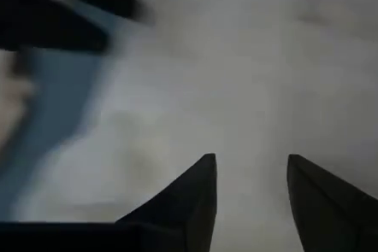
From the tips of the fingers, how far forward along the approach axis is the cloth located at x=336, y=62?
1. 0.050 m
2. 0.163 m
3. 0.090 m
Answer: 1
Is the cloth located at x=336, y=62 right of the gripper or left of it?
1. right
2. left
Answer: 1
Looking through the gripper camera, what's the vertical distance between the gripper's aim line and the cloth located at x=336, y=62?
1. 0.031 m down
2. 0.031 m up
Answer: 2
